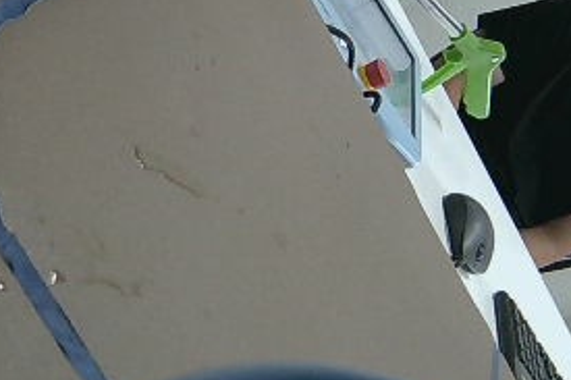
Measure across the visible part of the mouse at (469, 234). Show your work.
Physical size ≈ 9.0 cm
Edge pixels: (465, 196), (474, 272)
Size in the image = √((474 − 465)² + (272 − 196)²) = 77 px
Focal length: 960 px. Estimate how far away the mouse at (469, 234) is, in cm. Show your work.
Distance = focal length × physical size / size in the image = 960 × 9.0 / 77 = 112.2 cm
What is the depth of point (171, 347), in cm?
35.2
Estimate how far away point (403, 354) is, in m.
0.546
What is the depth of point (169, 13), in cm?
45.8
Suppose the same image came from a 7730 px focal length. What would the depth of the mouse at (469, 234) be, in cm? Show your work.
Distance = focal length × physical size / size in the image = 7730 × 9.0 / 77 = 903.5 cm
